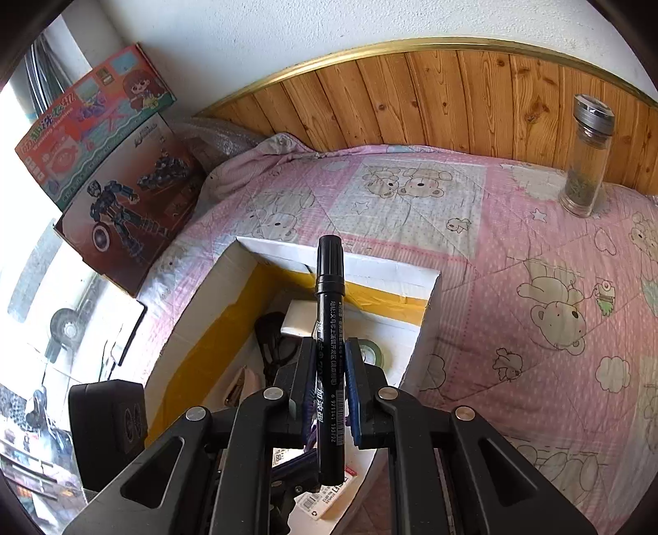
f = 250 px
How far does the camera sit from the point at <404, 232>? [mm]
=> Roughly 346 mm
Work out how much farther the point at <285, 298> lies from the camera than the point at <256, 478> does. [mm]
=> Roughly 295 mm
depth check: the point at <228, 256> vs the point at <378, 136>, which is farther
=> The point at <378, 136>
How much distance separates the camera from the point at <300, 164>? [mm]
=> Roughly 569 mm
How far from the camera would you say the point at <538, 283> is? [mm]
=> Roughly 228 mm
